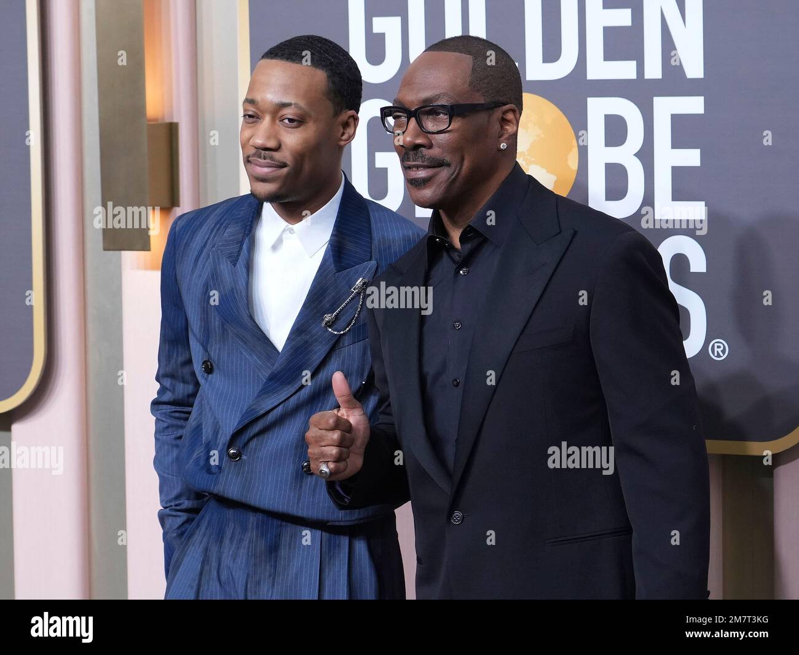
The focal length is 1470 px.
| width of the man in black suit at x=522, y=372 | 0.51 meters. |
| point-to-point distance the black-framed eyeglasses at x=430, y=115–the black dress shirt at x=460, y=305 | 0.26 meters. |
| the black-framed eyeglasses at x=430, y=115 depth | 2.02 meters. |
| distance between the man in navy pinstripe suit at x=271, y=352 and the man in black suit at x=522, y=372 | 0.41 meters. |
